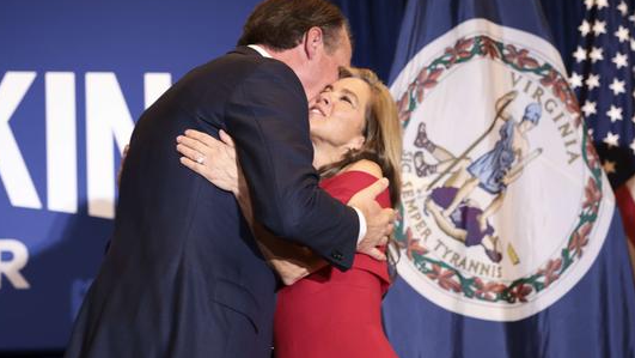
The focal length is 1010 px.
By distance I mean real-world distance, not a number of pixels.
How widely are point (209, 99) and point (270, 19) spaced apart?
34 cm

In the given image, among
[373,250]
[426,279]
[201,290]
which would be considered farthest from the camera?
[426,279]

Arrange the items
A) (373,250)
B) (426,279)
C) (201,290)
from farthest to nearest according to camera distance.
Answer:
(426,279) > (373,250) > (201,290)

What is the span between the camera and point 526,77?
4.03 meters

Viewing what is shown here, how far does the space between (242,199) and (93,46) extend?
6.98 ft

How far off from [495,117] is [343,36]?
163cm

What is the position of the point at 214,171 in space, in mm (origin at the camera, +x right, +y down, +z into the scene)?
(-209, -15, 2055)

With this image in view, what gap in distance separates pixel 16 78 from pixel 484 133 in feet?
6.08

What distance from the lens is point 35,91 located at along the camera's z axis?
3965 mm

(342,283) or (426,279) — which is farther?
(426,279)

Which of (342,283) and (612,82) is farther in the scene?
(612,82)

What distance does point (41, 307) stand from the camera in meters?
3.87

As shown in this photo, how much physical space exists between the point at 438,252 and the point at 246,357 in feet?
6.59

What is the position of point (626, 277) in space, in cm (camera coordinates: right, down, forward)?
(121, 38, 397)

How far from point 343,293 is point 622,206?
209 centimetres

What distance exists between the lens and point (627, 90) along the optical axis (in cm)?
426

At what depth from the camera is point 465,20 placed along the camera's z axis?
13.3 ft

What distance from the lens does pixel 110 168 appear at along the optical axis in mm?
3957

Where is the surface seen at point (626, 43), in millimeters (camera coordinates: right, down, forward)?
(1297, -568, 4283)

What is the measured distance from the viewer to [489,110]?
3990 mm

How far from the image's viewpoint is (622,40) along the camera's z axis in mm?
4283

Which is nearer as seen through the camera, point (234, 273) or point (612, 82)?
point (234, 273)

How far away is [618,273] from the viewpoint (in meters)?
3.97
